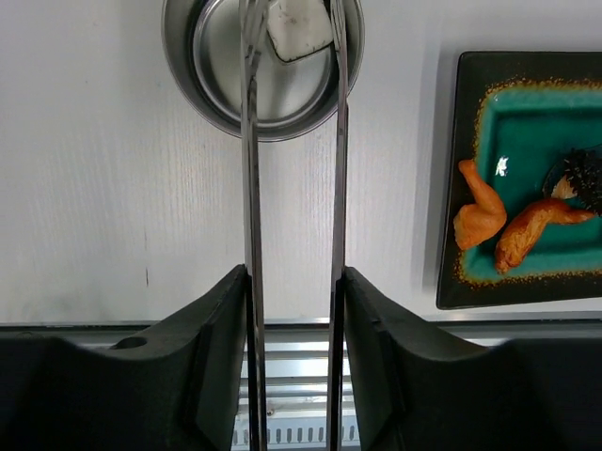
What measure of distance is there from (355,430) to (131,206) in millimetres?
310

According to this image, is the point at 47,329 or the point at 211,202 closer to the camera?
the point at 211,202

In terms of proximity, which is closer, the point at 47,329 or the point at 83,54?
the point at 83,54

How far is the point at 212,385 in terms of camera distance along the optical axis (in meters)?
0.077

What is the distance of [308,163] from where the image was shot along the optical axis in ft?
0.975

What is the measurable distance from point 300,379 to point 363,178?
20.2cm

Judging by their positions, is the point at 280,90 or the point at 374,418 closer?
the point at 374,418

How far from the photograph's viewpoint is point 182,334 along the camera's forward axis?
0.081m

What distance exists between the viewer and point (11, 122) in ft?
0.886

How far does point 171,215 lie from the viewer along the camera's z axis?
11.82 inches

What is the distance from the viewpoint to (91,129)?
0.276 meters

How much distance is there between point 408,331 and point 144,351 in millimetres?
56

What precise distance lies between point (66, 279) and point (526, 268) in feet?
1.315

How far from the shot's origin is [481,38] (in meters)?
0.280

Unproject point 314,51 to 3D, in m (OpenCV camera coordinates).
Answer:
(0.008, -0.123, 0.252)

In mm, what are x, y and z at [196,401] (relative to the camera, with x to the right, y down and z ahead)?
(-19, 31, 66)

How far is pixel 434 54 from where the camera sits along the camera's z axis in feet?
0.921

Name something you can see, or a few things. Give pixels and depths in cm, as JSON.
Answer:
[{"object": "lunch box", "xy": [202, 70], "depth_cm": 26.9}]
